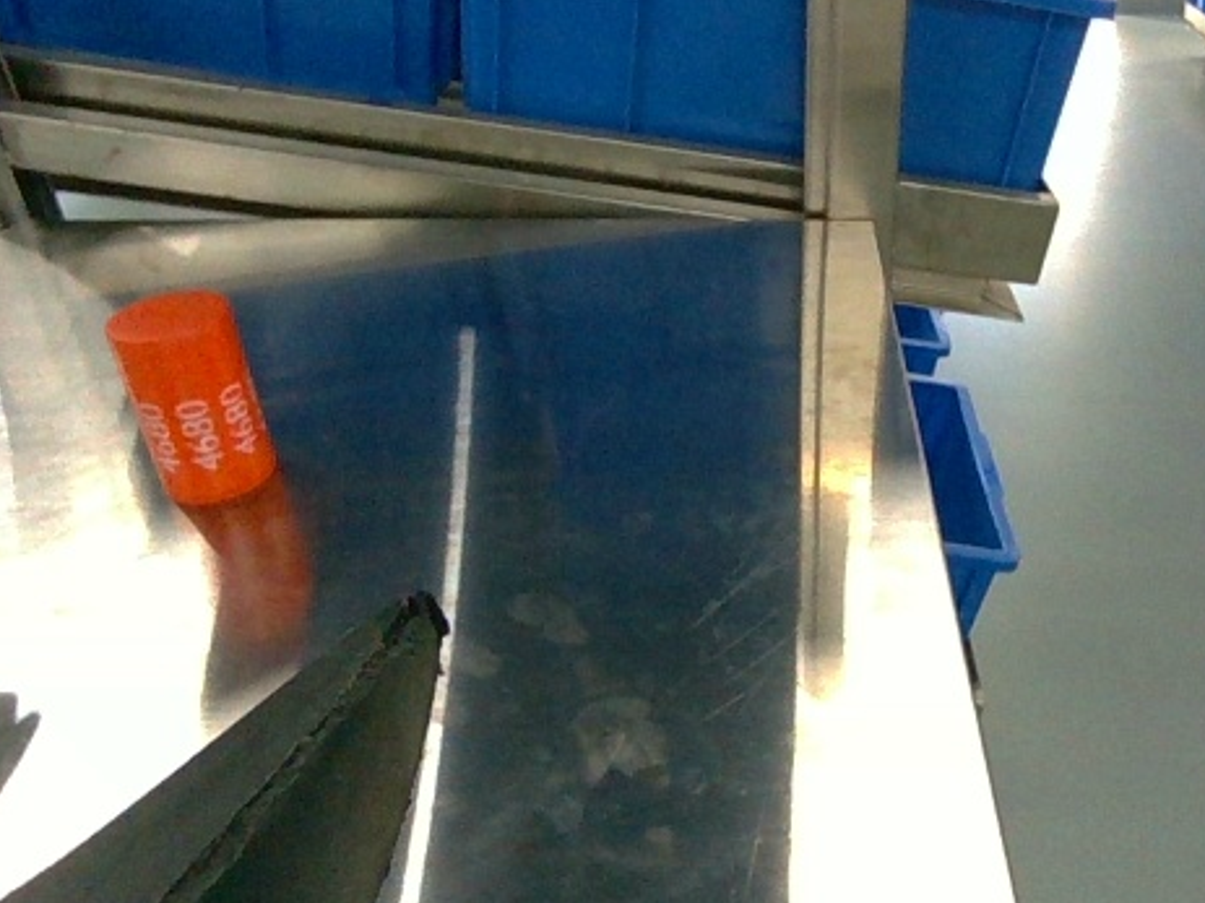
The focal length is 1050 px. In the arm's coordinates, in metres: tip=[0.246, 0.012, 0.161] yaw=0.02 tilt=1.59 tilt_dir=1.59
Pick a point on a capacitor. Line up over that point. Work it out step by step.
Capacitor: at (188, 402)
Going straight down, the gripper lands: below the image
Gap right in the image ≈ -0.246 m
Gap up in the image ≈ 0.293 m
Image right, in the arm's axes = (cos(yaw), sin(yaw)) = (cos(0.02), sin(0.02)) = (1.000, 0.020)
Image up, in the arm's axes = (-sin(yaw), cos(yaw)) = (-0.020, 1.000)
Move = gap right * image right + gap up * image up = -0.246 * (1.000, 0.020) + 0.293 * (-0.020, 1.000) = (-0.252, 0.288) m
Target = tip + move = (0.246, 0.012) + (-0.252, 0.288) = (-0.006, 0.300) m
Distance to move = sqrt((-0.252)^2 + 0.288^2) = 0.383 m
Already lined up (within 0.02 m)? 0.383 >= 0.02, so no
